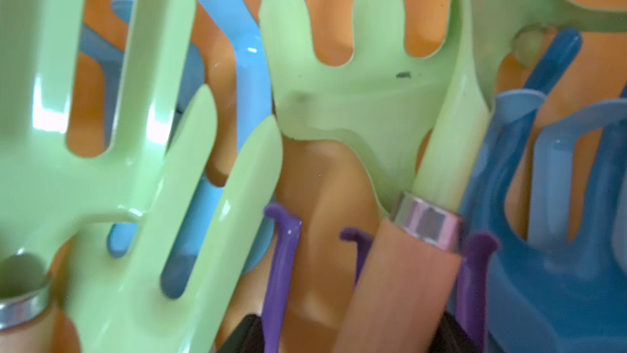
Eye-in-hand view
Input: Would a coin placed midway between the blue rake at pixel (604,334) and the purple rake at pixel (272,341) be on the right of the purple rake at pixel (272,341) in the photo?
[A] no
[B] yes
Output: [B]
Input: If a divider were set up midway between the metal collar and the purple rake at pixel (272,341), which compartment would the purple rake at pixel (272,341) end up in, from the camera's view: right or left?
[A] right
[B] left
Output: [B]
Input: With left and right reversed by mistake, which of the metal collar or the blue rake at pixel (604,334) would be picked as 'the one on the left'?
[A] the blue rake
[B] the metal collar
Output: [A]
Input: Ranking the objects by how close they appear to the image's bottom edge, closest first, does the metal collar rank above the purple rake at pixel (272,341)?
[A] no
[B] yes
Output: [A]
